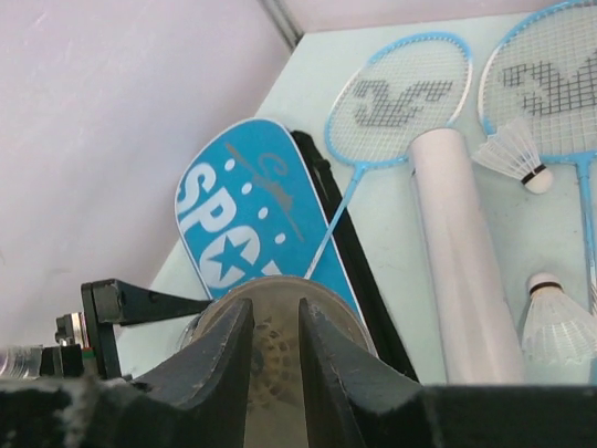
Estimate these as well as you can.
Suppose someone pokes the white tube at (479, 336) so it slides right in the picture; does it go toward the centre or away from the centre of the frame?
away from the centre
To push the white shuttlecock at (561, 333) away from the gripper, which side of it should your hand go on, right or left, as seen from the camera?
left
